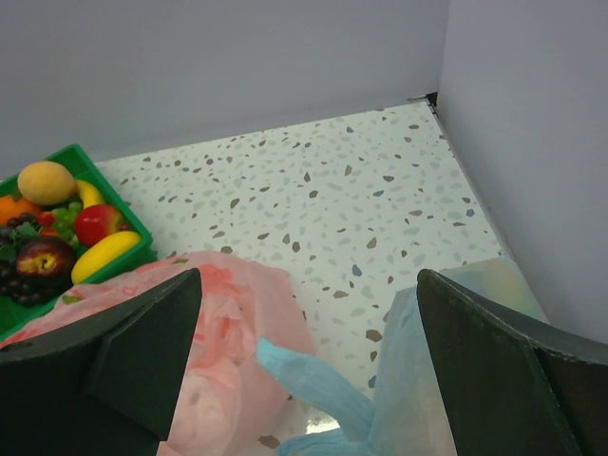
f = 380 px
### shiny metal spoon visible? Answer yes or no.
No.

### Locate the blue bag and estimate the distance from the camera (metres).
(407, 380), 0.28 m

